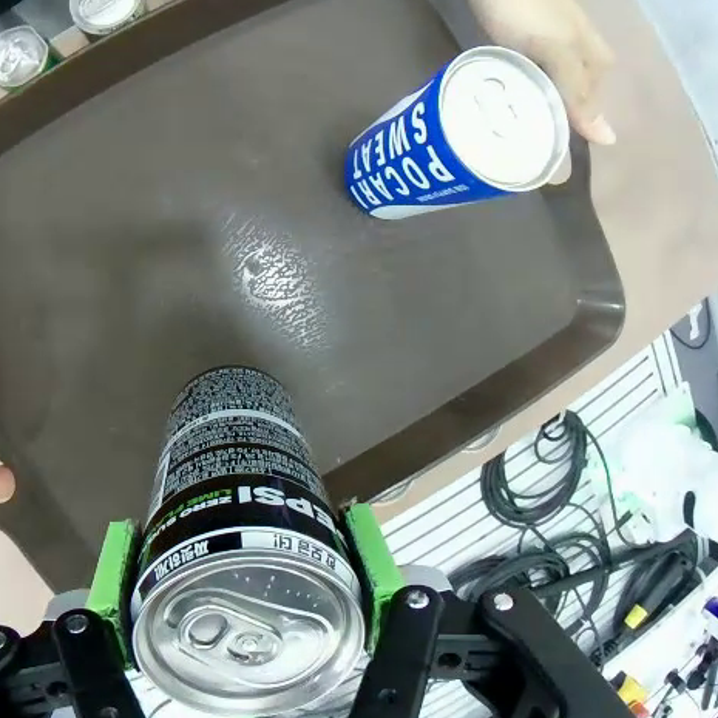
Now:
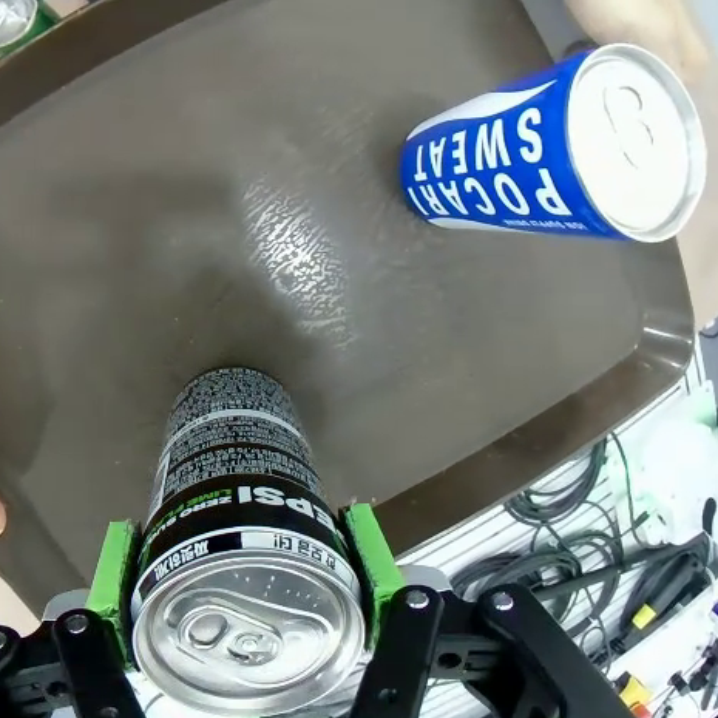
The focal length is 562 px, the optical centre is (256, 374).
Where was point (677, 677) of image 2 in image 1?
[673, 674]
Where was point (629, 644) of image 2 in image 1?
[622, 644]
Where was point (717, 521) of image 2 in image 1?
[697, 512]
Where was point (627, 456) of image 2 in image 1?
[607, 459]
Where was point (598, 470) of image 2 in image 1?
[579, 473]
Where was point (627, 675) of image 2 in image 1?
[623, 674]
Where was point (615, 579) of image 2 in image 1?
[604, 579]
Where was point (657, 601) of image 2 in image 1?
[647, 600]
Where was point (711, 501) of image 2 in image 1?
[690, 494]
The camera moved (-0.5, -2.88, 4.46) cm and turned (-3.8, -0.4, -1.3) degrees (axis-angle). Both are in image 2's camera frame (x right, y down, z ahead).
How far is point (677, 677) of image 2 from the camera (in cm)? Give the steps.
Match in image 1: (673, 674)
Lens distortion: too large to triangulate
Estimated depth ≈ 71.6 cm
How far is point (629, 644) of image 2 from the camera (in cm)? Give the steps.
Match in image 1: (622, 644)
Lens distortion: too large to triangulate
Estimated depth ≈ 76.4 cm
